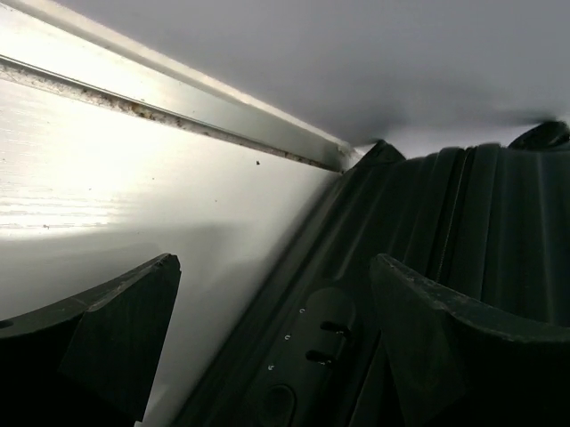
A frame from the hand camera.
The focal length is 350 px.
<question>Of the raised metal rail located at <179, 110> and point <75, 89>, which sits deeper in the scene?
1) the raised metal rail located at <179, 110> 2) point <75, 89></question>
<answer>1) the raised metal rail located at <179, 110></answer>
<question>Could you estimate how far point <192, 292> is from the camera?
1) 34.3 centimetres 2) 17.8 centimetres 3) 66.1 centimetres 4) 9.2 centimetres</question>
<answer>2) 17.8 centimetres</answer>
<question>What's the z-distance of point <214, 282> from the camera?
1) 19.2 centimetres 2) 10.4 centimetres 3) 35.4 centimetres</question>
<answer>1) 19.2 centimetres</answer>
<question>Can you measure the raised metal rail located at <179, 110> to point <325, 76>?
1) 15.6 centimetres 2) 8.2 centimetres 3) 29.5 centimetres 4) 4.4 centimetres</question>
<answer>2) 8.2 centimetres</answer>
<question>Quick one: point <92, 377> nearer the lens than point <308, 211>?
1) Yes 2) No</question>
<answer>1) Yes</answer>
